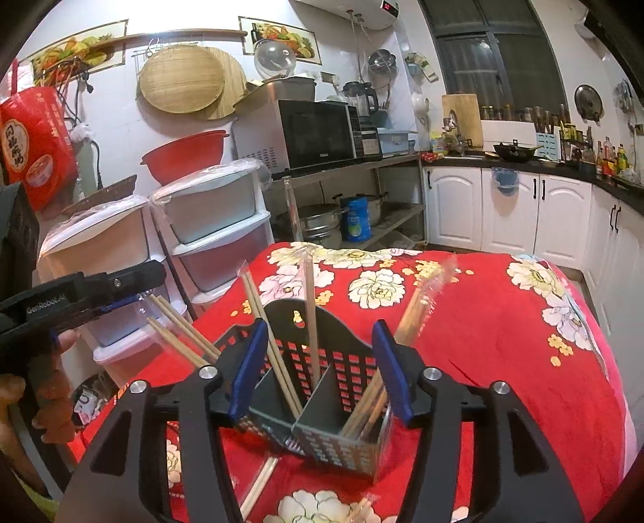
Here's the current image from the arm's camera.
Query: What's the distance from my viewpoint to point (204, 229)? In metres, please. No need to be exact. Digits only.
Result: 0.65
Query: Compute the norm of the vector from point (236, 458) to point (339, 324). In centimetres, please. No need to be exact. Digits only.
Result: 20
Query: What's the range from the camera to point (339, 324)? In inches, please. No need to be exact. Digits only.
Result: 7
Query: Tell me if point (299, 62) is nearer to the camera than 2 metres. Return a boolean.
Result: true
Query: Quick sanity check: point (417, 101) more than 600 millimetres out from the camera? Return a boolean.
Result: true
